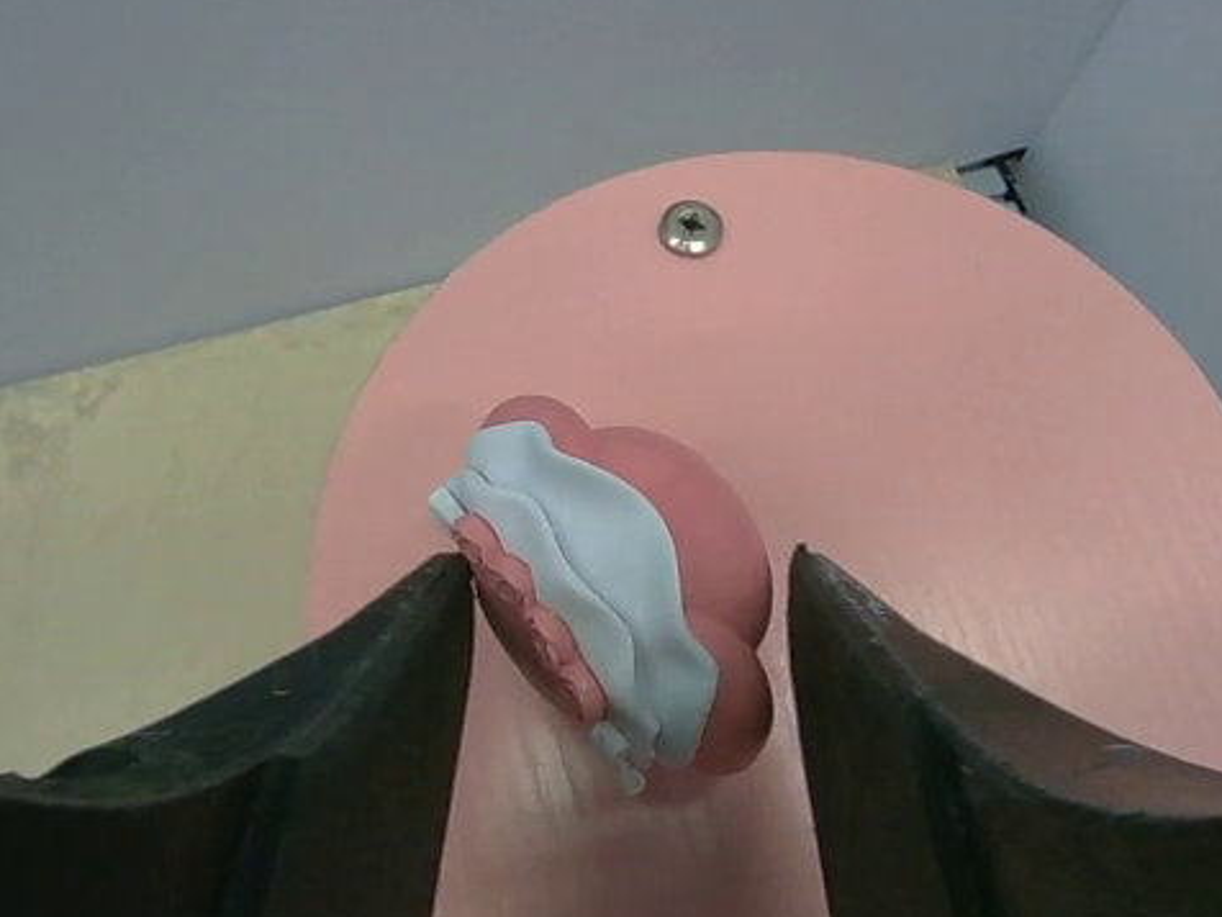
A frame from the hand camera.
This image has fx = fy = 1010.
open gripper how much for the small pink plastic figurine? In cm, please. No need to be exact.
~4 centimeters
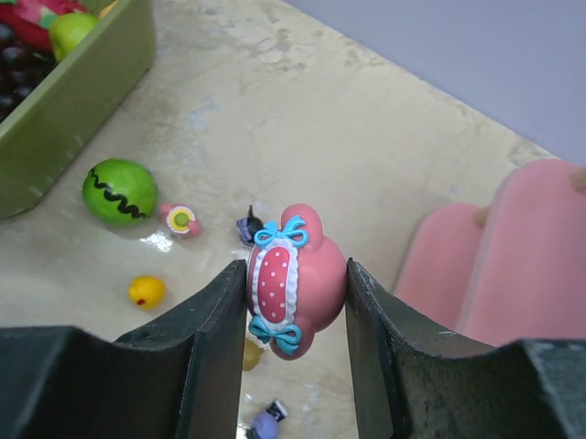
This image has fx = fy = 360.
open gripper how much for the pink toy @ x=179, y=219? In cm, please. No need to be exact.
~4 centimeters
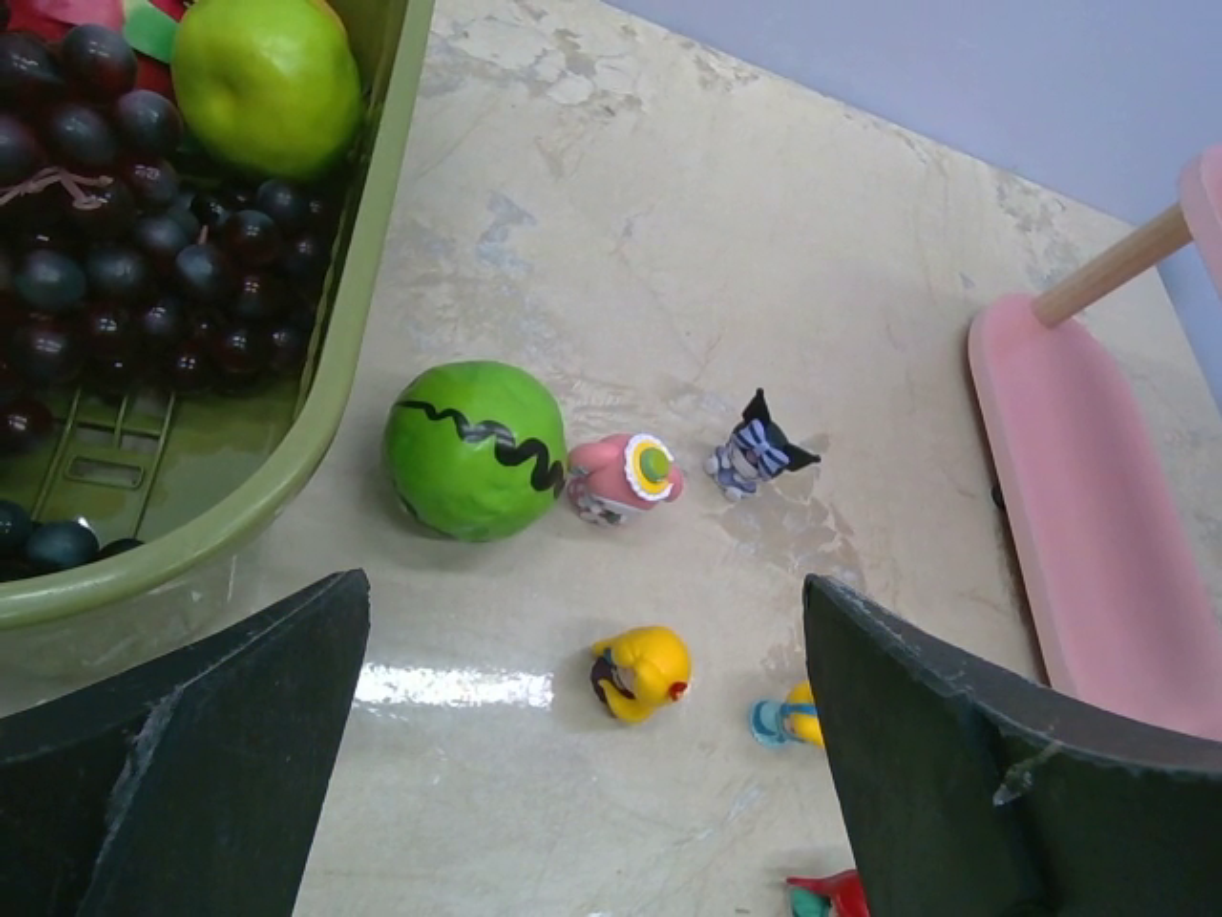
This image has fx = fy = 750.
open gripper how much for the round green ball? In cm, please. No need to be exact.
~8 centimeters
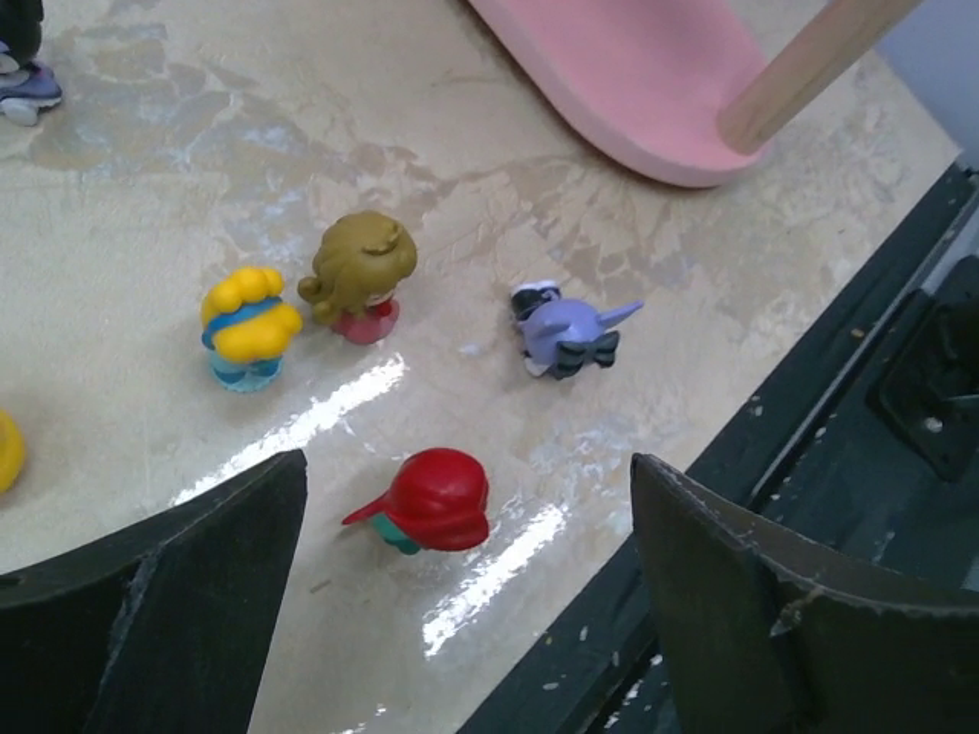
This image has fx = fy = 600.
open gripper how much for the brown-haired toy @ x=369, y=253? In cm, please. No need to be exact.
~3 centimeters
